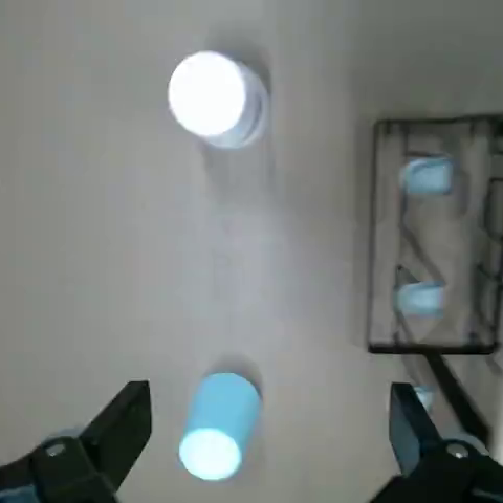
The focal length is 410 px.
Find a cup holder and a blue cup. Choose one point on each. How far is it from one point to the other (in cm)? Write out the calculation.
Cup holder: at (469, 241), depth ≈ 39.4 cm
Blue cup: at (216, 425), depth ≈ 36.7 cm
Offset across the image ≈ 29.4 cm
Depth offset = 39.4 − 36.7 = 2.7 cm
Total distance = √(offset across the image² + depth offset²) = √(29.4² + 2.7²) = 29.5 cm
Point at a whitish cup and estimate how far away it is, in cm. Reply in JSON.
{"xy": [214, 96], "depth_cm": 29.3}
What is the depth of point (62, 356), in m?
0.437
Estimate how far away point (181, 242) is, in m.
0.403
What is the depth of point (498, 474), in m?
0.095
